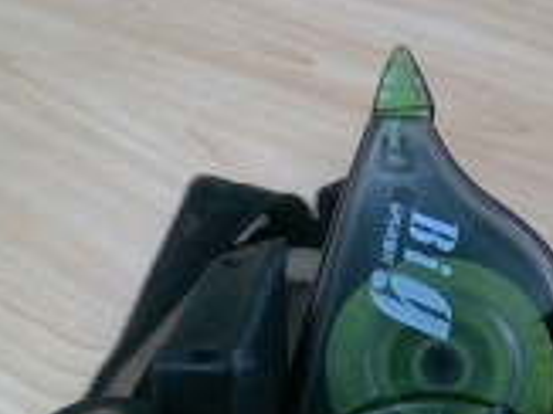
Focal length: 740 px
[INFO] the pouch @ (198,235)/the spot at pixel (493,106) farther from lens: the spot at pixel (493,106)
[INFO] the spot at pixel (198,229) distance from lens: 7.9 in
[INFO] the spot at pixel (503,184) distance to camera: 10.7 in
[INFO] distance from camera to the spot at pixel (286,103): 12.4 in
[INFO] d(the spot at pixel (184,208), the pouch @ (198,235)): 0.5 in
[INFO] nearest pick (the spot at pixel (530,127), the spot at pixel (184,208)): the spot at pixel (184,208)
[INFO] depth of the spot at pixel (242,106): 12.5 in
[INFO] the spot at pixel (198,229) / the spot at pixel (242,106) distance: 5.0 in
